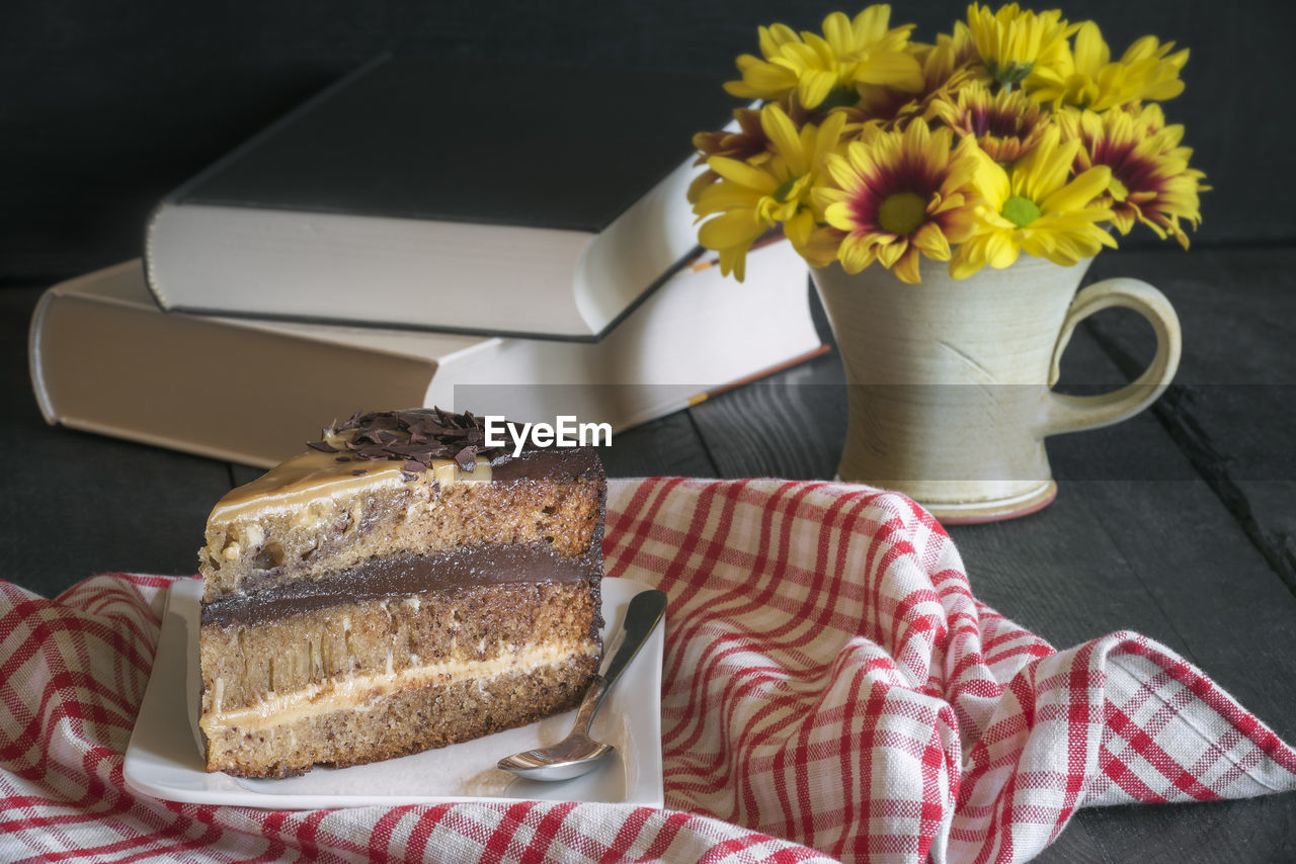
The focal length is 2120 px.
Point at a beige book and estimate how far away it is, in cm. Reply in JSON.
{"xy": [387, 365], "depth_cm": 64.4}
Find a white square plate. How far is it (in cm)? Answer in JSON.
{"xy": [405, 776], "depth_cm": 53.2}
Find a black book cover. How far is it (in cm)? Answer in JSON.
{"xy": [471, 143], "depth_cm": 71.9}
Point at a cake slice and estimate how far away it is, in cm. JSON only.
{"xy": [398, 596], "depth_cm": 53.4}
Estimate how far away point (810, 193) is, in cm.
59.2
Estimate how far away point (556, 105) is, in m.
0.752
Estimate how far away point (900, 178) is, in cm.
57.9
